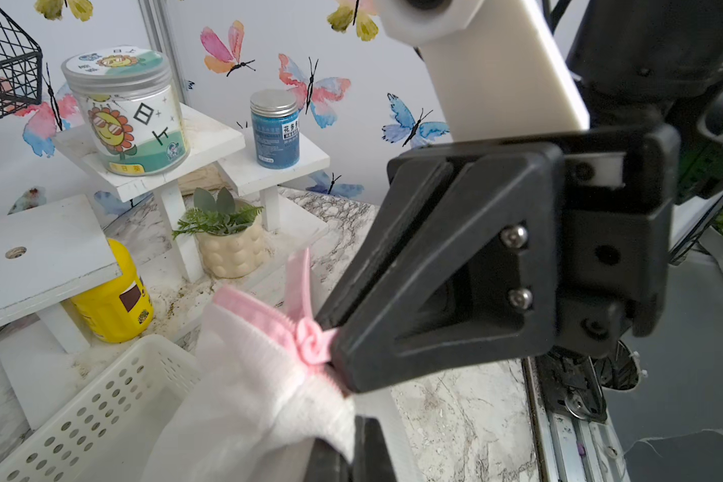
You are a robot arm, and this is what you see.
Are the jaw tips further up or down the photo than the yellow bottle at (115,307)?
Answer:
down
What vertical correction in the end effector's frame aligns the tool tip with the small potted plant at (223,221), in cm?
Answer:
down 10.4 cm
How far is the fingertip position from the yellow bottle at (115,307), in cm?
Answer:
about 41.2 cm
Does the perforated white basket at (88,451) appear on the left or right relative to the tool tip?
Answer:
left
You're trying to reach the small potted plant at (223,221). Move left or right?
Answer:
left
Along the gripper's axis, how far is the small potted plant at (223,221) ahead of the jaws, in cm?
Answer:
about 37.6 cm
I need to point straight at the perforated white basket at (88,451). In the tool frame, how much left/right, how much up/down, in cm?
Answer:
left 26.0 cm and down 24.6 cm
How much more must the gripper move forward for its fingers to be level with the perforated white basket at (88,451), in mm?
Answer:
about 156 mm
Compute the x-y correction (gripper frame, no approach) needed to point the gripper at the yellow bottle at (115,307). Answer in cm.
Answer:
left 27.2 cm and down 16.0 cm
